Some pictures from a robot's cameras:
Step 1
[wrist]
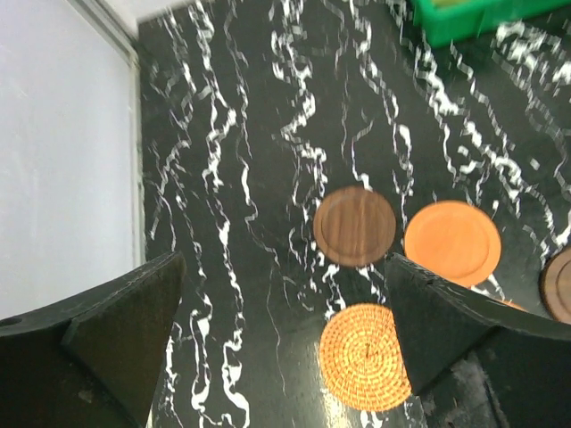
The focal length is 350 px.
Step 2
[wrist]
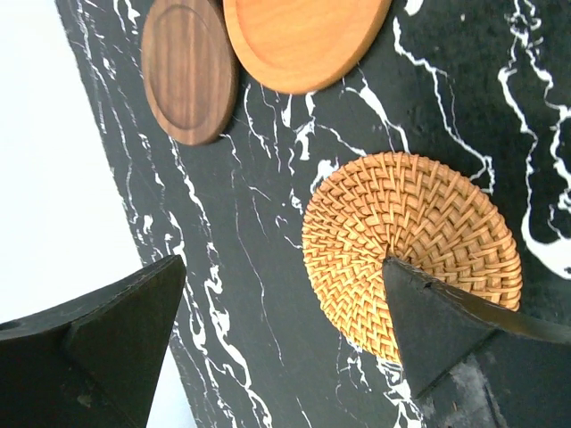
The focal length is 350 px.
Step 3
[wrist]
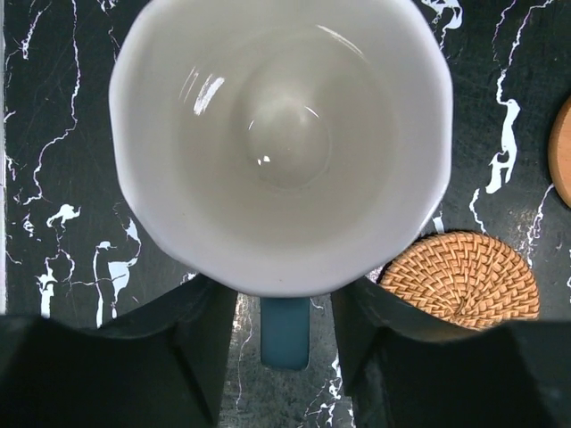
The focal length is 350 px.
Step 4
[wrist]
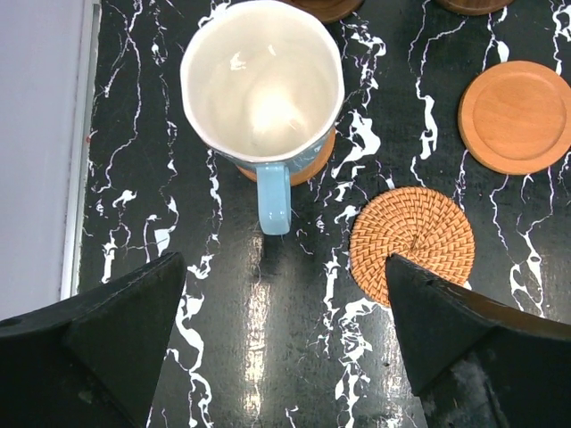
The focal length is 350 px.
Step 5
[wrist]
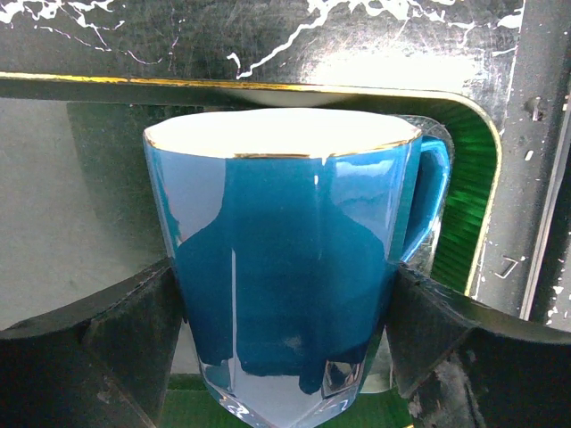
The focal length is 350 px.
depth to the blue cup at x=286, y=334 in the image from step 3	10.1 cm
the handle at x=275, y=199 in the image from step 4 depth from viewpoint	18.3 cm
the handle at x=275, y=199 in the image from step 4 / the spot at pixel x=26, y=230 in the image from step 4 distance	24.4 cm
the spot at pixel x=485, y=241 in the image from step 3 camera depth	19.8 cm
